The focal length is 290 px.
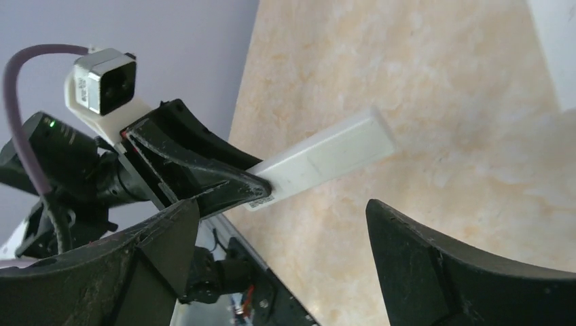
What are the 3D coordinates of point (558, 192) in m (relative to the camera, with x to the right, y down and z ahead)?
(0.205, 0.021, 0.221)

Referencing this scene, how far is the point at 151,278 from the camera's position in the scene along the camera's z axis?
9.8 centimetres

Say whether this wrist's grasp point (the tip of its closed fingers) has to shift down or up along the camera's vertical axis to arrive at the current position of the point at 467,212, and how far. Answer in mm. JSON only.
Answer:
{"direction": "down", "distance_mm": 24}

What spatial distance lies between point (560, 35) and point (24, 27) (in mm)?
778

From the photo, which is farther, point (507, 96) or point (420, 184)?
point (420, 184)

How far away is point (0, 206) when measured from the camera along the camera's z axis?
0.587 meters

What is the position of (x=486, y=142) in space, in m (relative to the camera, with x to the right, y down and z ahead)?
(0.180, -0.020, 0.264)

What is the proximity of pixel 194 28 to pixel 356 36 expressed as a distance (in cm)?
43.9

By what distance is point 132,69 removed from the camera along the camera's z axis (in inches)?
9.09

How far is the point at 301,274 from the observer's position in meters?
0.455

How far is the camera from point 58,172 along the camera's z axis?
263 millimetres

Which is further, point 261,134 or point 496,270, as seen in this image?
point 261,134

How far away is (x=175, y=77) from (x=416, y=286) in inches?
28.30

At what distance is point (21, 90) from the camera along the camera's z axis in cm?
55.8

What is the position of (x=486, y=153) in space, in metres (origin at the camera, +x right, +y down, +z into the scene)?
(0.179, -0.010, 0.264)

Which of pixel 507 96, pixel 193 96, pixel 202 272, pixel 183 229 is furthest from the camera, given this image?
pixel 193 96

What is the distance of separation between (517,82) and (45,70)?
0.752m

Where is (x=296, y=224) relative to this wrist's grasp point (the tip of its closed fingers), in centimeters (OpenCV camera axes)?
(1.7, 7.6, 33.0)

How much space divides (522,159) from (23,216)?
84.3cm

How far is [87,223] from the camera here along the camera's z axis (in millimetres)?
299

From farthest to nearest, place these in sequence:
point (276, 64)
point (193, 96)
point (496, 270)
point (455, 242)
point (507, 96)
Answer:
point (193, 96) > point (276, 64) > point (507, 96) > point (455, 242) > point (496, 270)

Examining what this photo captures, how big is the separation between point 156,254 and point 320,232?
348 mm

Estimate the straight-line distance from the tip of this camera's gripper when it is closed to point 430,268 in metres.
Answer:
0.080

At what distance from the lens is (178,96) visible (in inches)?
27.88

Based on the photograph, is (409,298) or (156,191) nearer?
(409,298)

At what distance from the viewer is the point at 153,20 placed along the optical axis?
638 millimetres

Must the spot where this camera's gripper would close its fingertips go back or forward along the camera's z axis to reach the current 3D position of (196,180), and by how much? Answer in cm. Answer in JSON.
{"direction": "forward", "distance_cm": 10.6}
